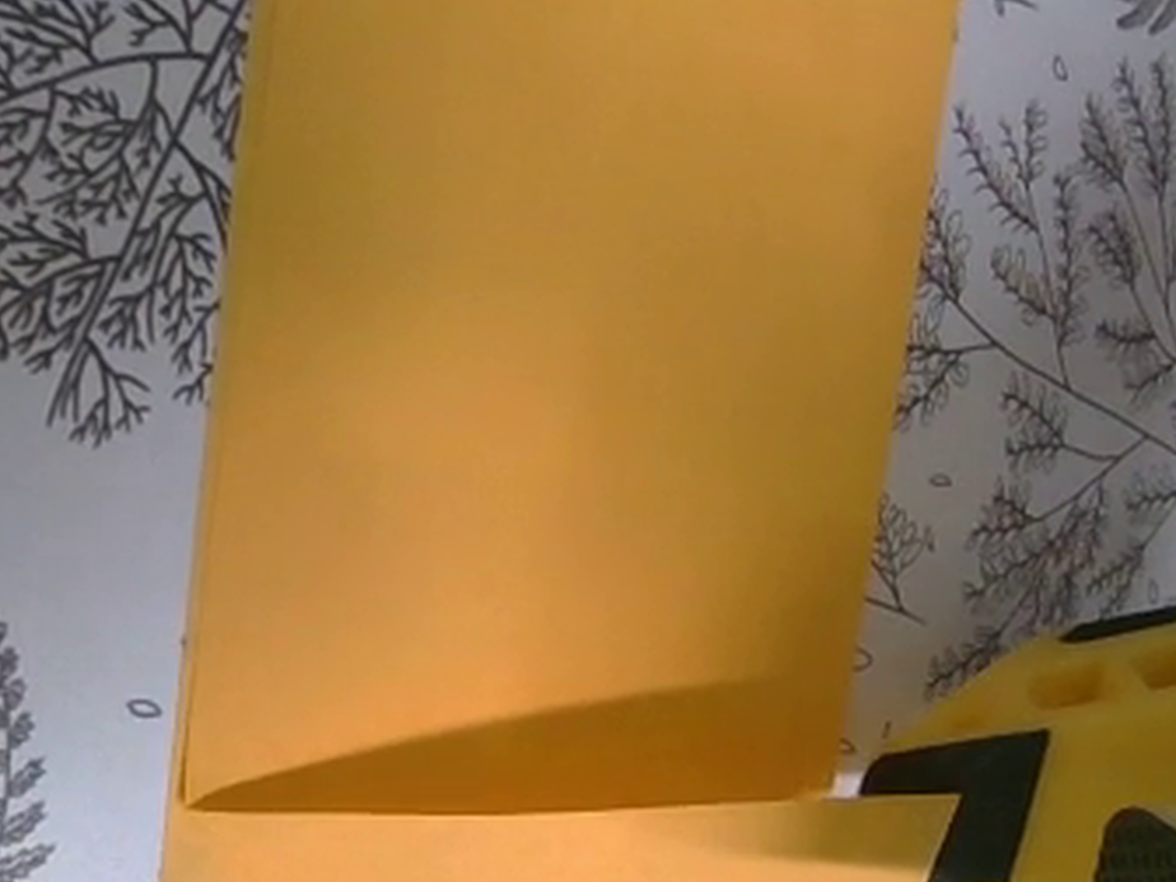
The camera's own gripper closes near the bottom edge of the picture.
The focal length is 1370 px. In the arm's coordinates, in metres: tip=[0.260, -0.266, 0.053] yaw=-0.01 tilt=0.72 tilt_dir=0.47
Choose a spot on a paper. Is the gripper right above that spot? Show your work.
Paper: at (596, 96)
Going straight down, the gripper lands at: (205, 708)
Offset right in the image ≈ 0.045 m
Offset up in the image ≈ 0.055 m
Image right, in the arm's axes = (cos(yaw), sin(yaw)) = (cos(-0.01), sin(-0.01)) = (1.000, -0.010)
Image up, in the arm's axes = (-sin(yaw), cos(yaw)) = (0.010, 1.000)
Move = offset right × image right + offset up × image up = 0.045 × (1.000, -0.010) + 0.055 × (0.010, 1.000) = (0.046, 0.055) m
Target = tip + move = (0.260, -0.266) + (0.046, 0.055) = (0.306, -0.211) m
Length of the move = √(0.046² + 0.055²) = 0.072 m
Lined up (within 0.02 m)? 0.072 ≥ 0.02, so no
